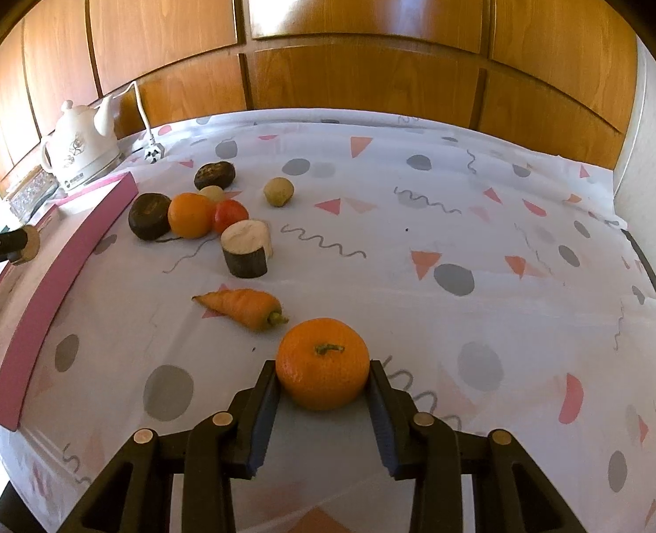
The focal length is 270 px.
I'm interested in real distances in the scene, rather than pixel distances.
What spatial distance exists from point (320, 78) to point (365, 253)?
1.144 ft

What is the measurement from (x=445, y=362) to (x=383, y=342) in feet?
0.116

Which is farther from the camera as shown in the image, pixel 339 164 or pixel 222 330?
pixel 339 164

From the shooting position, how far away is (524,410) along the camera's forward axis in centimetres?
10.1

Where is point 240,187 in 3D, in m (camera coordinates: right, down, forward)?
(-0.088, -0.082, 0.259)

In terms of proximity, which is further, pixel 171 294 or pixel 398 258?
pixel 398 258

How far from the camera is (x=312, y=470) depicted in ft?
0.289

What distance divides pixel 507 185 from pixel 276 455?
34.9cm

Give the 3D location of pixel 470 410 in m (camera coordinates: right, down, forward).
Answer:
(0.071, 0.068, 0.105)

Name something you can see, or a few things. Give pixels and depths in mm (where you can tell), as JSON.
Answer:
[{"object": "pink box wall", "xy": [63, 269]}, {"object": "patterned tablecloth", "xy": [460, 234], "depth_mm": 205}, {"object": "pale potato", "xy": [278, 191], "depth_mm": 221}, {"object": "orange mandarin", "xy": [322, 363], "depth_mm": 94}, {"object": "carrot", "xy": [244, 307], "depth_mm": 134}, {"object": "red tomato", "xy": [230, 213], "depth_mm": 185}]

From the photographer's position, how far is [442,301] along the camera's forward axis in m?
0.155

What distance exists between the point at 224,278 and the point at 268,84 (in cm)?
38.3

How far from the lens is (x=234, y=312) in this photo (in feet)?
0.450

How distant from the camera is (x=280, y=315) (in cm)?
13.5

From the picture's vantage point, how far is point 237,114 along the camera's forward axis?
1.285ft

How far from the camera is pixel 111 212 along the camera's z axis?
0.703ft

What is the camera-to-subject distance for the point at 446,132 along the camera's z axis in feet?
1.196

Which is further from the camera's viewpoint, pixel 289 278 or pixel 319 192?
pixel 319 192
